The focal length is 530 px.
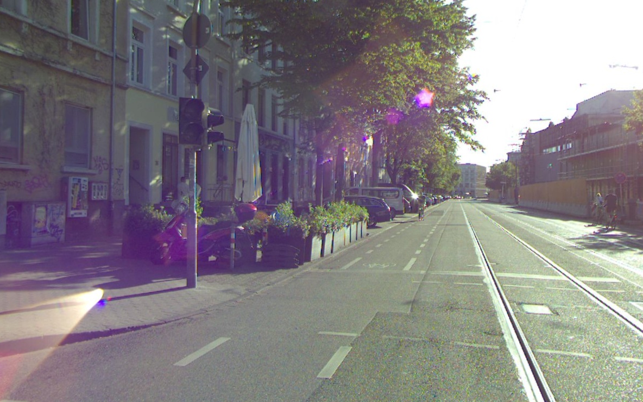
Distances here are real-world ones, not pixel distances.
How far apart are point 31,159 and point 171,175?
24.5 ft

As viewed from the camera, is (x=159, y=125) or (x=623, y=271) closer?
(x=623, y=271)

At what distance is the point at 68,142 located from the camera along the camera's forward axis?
13.9 meters

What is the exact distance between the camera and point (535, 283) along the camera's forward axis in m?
9.60

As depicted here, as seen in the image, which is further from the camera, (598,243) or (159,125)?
(159,125)

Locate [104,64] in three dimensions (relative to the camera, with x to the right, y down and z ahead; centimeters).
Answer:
(-633, -381, 1507)

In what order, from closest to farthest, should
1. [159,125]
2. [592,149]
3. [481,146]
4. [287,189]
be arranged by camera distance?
1. [159,125]
2. [287,189]
3. [481,146]
4. [592,149]

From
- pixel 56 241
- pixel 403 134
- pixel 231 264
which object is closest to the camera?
pixel 231 264

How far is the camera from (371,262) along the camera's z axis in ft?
41.0

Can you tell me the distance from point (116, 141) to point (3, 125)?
405cm

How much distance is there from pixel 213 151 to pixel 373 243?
29.0ft

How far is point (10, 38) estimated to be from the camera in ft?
38.7

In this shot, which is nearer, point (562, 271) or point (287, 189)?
point (562, 271)

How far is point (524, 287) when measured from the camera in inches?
359

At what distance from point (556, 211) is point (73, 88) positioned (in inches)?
1707

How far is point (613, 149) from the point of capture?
56.2 meters

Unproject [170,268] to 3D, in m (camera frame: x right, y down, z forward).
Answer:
(-2.92, 1.24, 10.21)

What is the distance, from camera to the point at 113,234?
15455 millimetres

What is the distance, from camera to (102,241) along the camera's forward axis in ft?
45.4

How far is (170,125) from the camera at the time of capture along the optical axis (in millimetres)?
19033

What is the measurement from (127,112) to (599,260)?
13.6 m

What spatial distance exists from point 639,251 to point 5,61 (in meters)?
16.5

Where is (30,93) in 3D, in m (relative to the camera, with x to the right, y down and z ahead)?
(-7.05, -2.50, 12.41)
